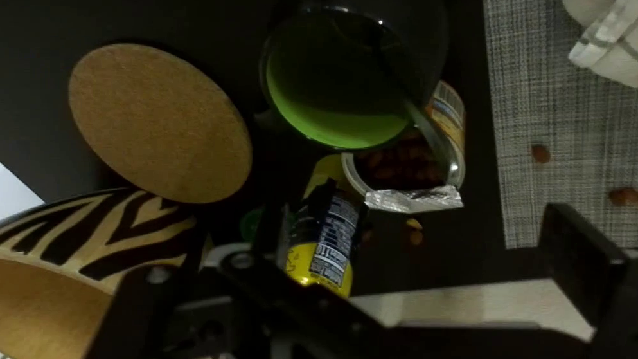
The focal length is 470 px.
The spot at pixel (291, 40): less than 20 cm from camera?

No.

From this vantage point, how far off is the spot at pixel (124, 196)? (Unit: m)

Approximately 0.498 m.

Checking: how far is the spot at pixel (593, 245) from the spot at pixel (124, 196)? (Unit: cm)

Approximately 46.4 cm.

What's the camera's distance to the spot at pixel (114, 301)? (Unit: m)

Approximately 0.100 m.

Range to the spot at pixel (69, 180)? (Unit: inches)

Approximately 22.5 in.

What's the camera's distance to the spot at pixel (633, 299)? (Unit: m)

Approximately 0.096 m.

